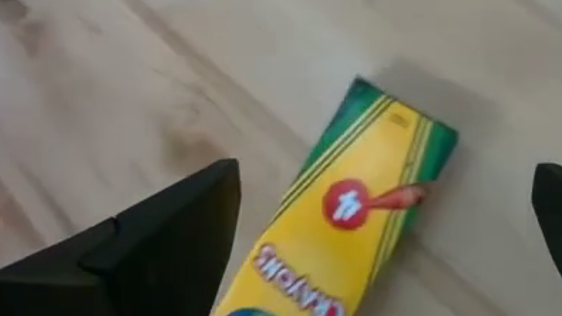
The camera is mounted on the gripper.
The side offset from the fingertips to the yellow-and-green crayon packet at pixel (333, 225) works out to 14 mm to the left.
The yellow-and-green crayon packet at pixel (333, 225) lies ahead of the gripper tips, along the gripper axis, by 20 mm.
